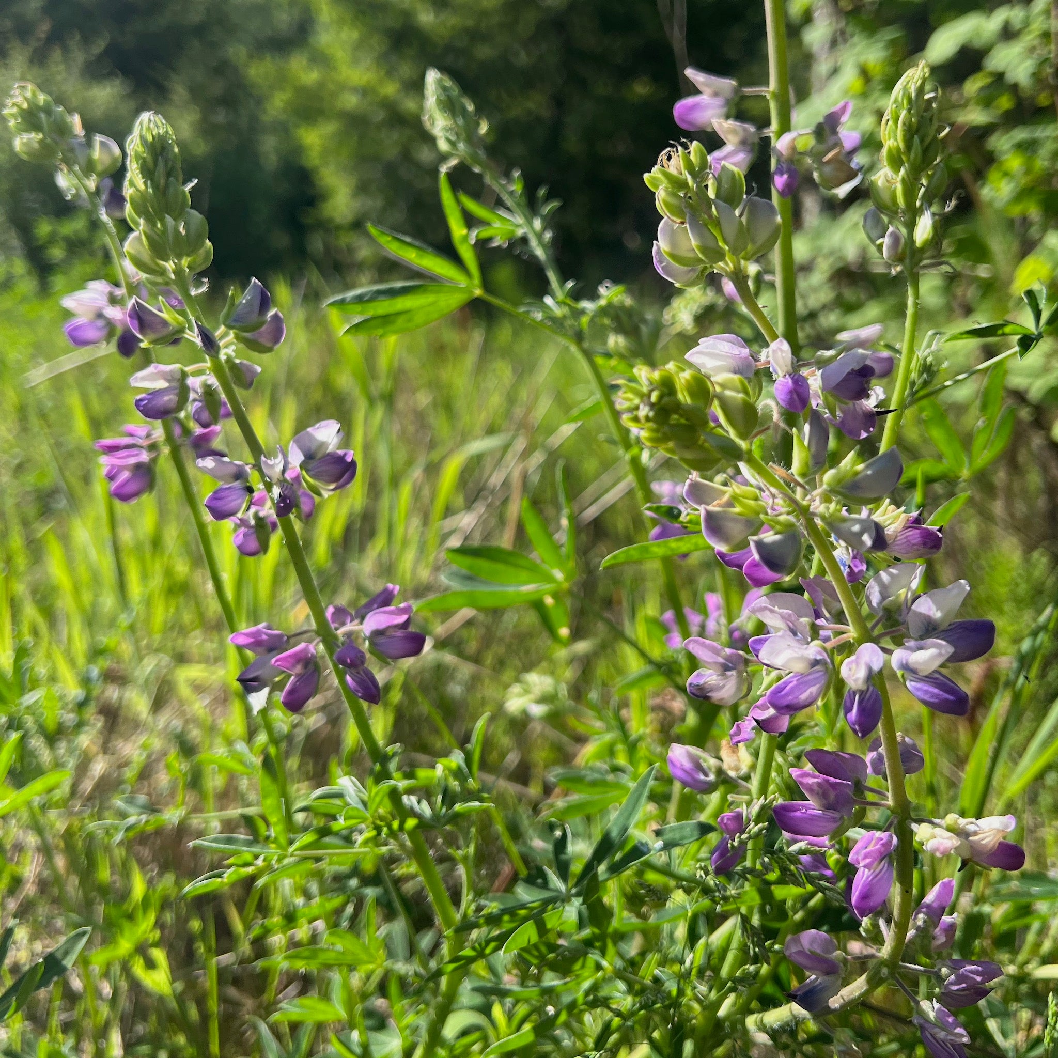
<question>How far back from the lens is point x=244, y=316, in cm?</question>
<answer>Approx. 28.6 cm.</answer>
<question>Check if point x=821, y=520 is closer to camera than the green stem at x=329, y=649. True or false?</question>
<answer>True.</answer>
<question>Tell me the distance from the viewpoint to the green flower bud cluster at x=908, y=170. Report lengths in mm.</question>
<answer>Approx. 263 mm.</answer>
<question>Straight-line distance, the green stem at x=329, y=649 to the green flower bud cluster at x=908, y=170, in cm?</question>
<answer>Approx. 15.0 cm.</answer>
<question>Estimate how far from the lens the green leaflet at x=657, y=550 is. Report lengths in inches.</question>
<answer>Approx. 11.1 in.</answer>
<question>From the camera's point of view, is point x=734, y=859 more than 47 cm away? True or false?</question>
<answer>False.</answer>
